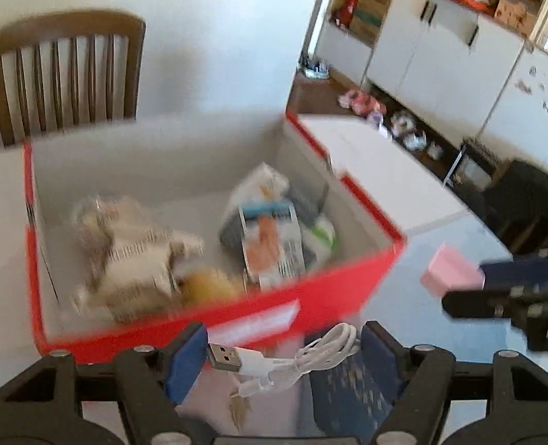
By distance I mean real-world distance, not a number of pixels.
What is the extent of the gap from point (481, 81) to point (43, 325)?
2.266 meters

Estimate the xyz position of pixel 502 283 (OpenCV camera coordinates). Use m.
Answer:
(0.144, 0.038, 0.211)

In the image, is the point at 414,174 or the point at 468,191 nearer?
the point at 414,174

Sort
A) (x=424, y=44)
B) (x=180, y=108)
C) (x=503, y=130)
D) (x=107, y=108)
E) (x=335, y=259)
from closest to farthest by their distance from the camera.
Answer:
(x=335, y=259) < (x=107, y=108) < (x=180, y=108) < (x=503, y=130) < (x=424, y=44)

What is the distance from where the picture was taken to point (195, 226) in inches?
16.10

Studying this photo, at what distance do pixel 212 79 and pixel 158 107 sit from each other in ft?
0.663

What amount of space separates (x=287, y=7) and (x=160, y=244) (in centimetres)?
113.5

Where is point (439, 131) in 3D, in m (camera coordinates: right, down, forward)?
(1.023, -0.573, 2.191)

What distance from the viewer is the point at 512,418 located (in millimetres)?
56

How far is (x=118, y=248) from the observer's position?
28.3cm

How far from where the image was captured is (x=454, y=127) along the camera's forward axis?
6.838 ft

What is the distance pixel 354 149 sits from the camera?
0.612 meters

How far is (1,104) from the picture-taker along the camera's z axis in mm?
826

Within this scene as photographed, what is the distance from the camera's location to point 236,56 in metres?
1.204

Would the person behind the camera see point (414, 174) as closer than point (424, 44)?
Yes

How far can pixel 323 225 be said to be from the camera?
36.6cm

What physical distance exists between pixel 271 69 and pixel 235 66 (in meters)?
0.150

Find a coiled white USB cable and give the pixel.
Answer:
(314, 351)

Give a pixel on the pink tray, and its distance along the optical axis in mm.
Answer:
[448,275], 208 mm
